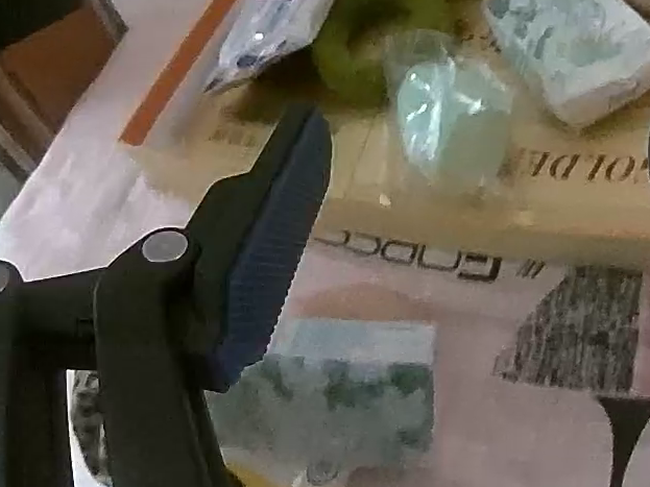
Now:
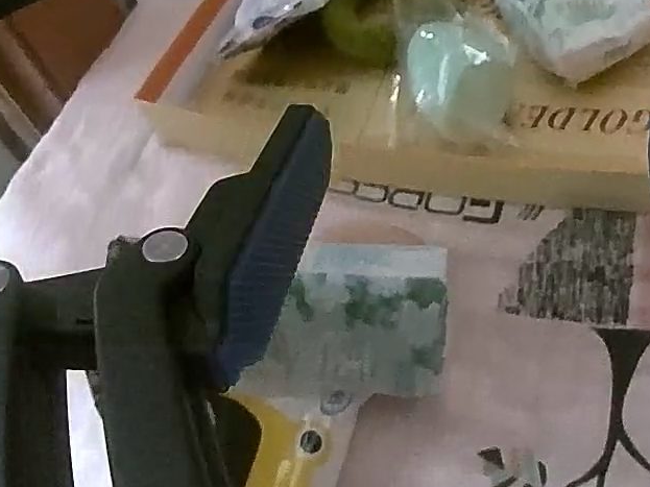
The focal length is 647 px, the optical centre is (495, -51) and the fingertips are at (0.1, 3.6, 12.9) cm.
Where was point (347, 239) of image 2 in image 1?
[329, 312]
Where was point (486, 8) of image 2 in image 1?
[484, 42]
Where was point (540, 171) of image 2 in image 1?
[541, 223]
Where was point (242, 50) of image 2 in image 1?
[229, 87]
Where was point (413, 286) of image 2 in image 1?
[396, 372]
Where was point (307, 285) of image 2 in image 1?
[284, 369]
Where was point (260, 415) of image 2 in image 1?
[247, 481]
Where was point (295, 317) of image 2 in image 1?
[274, 398]
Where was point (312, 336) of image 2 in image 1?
[293, 415]
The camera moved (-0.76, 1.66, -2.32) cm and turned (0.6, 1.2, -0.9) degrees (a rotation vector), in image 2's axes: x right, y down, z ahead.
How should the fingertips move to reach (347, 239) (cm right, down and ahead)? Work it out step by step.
Same point in image 1: (329, 312)
Lens distortion: too large to triangulate
Estimated depth ≈ 24.1 cm
Right of the camera ≈ -6.0 cm
Down from the camera ≈ 11.9 cm
From the fingertips = (right, down, depth) − fingertips = (-6.0, 11.9, 24.1) − (0.1, 3.6, 12.9) = (-6.1, 8.3, 11.2) cm
Between the fingers? no
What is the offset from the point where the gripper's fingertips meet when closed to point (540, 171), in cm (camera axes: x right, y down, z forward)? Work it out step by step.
Same point in image 1: (541, 223)
Lens distortion: too large to triangulate
Estimated depth ≈ 22.7 cm
Right of the camera ≈ 1.7 cm
Down from the camera ≈ 8.1 cm
From the fingertips = (right, down, depth) − fingertips = (1.7, 8.1, 22.7) − (0.1, 3.6, 12.9) = (1.6, 4.5, 9.8) cm
Between the fingers? no
